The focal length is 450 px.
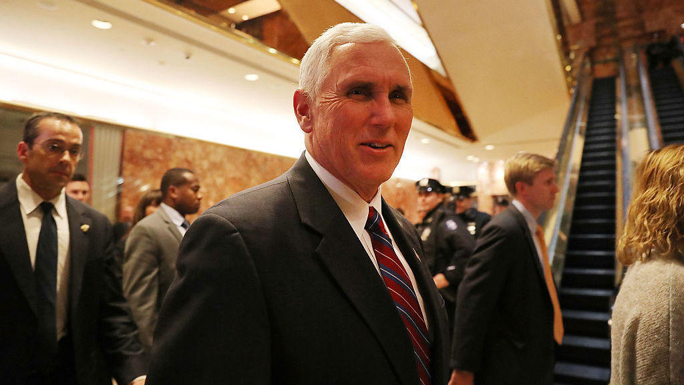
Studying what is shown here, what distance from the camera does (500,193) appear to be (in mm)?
14852

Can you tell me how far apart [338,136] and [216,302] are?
49 centimetres

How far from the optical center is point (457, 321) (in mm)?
2732

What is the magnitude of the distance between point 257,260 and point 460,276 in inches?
142

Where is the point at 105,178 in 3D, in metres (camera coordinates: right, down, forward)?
(-3.32, -0.20, 6.34)

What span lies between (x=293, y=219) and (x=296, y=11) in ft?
19.9

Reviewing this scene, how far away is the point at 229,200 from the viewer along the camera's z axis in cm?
101

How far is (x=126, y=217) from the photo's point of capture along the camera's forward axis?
654cm

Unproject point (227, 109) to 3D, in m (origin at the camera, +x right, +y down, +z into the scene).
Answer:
(-2.15, -1.55, 8.49)

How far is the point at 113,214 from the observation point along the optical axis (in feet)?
21.1

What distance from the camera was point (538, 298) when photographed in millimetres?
2699

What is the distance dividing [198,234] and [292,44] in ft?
19.6

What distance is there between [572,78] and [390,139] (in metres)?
11.8

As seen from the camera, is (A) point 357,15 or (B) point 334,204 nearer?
(B) point 334,204

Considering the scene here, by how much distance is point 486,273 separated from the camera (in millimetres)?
2691

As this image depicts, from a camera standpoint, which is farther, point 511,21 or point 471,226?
point 511,21

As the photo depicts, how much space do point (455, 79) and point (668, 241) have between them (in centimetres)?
970

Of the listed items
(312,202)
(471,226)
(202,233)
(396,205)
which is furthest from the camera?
(396,205)

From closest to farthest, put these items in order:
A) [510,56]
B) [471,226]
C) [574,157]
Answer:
[471,226] → [574,157] → [510,56]

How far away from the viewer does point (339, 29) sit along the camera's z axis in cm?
117

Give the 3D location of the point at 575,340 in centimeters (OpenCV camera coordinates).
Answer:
(220, 140, 427)

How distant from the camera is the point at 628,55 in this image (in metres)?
11.4

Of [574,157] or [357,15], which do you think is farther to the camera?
[357,15]
